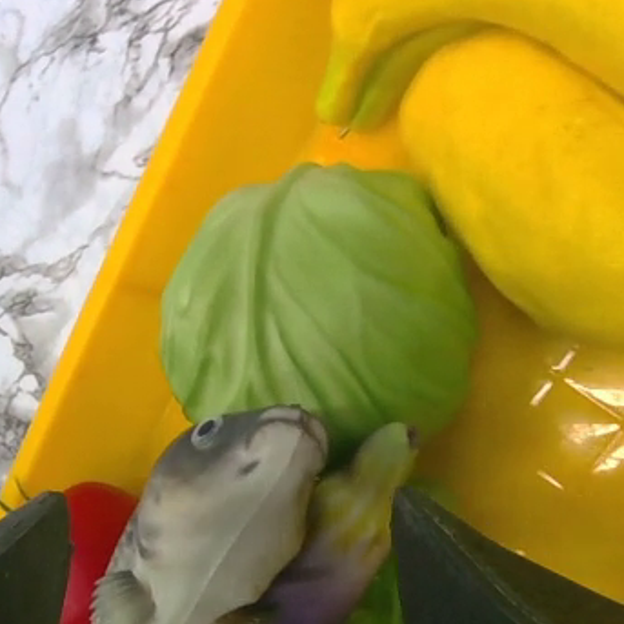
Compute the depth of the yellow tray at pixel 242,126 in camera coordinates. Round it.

25 centimeters.

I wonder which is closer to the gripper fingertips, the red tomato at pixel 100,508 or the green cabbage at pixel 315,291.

The green cabbage.

